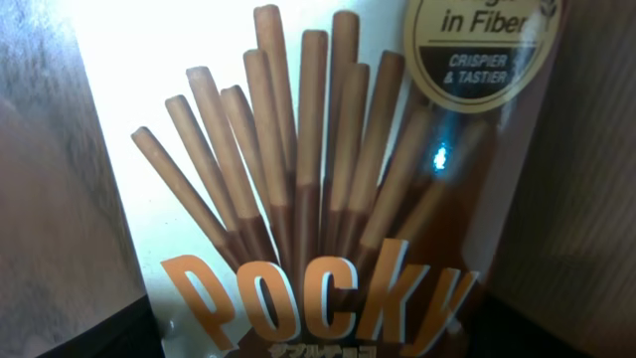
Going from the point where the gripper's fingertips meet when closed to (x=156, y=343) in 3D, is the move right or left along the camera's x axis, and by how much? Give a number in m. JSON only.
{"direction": "left", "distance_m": 0.037}

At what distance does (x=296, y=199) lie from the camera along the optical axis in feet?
0.19

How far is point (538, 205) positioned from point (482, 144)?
0.05m

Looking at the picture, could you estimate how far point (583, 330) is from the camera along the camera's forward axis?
0.377 feet

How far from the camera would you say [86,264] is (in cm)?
9.2

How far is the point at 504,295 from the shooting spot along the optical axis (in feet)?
0.35

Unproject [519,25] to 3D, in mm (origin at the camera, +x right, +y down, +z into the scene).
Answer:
(30, -24, 49)

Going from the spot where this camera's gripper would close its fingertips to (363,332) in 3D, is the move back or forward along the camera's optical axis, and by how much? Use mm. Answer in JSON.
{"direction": "back", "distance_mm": 28}

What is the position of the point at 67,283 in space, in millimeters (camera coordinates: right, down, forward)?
(-75, 31, 95)

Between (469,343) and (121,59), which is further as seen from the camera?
(469,343)

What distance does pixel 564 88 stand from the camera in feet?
0.26

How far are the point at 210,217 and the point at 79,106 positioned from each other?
1.77 inches

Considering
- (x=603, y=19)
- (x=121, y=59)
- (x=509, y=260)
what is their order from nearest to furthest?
(x=121, y=59)
(x=603, y=19)
(x=509, y=260)

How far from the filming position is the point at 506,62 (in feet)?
0.17

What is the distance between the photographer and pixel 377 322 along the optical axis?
67mm

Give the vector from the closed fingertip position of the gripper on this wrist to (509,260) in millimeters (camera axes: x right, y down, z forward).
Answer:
(60, -9, 4)

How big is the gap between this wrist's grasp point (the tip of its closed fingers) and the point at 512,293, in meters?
0.07

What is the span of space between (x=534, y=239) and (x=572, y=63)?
5.1 cm

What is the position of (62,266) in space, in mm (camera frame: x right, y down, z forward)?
(-75, 25, 92)

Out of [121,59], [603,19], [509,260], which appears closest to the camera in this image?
[121,59]

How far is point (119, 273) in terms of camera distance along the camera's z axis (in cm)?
9.4

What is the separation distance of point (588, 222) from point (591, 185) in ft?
0.04

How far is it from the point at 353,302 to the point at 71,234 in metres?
0.08

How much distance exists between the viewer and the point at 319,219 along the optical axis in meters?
0.06

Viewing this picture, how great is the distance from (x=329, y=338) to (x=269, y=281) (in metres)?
0.02
